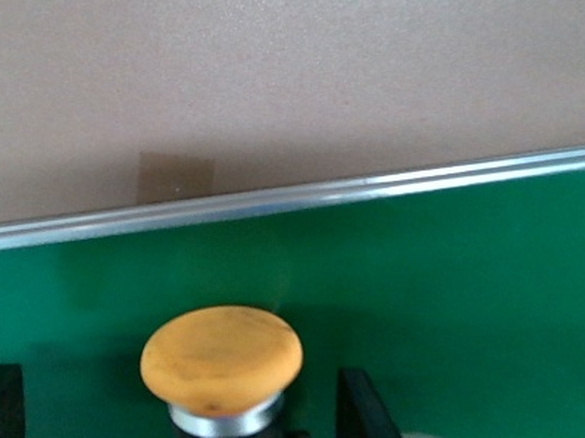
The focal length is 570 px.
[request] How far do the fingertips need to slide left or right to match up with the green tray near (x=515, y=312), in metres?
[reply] 0.088 m to the right
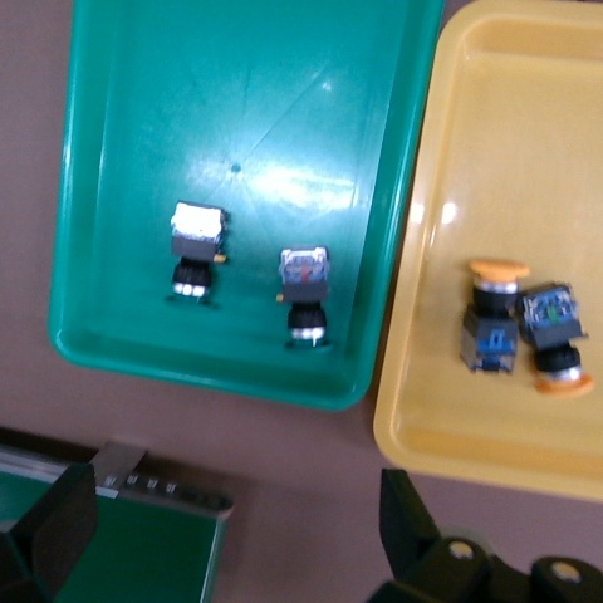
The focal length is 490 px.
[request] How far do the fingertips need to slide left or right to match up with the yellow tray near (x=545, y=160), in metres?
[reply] 0.208 m to the right
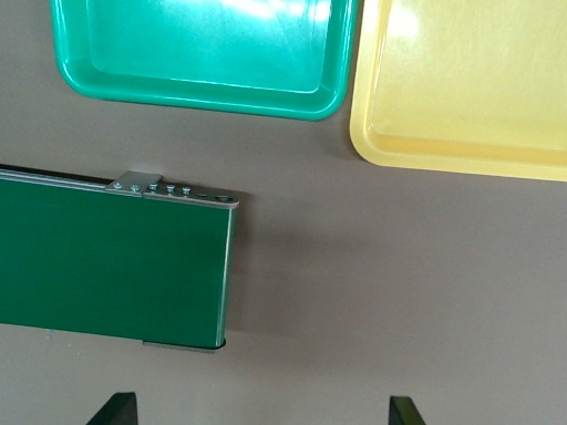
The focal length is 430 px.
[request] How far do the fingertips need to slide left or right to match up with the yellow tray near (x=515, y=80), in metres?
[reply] 0.216 m to the right
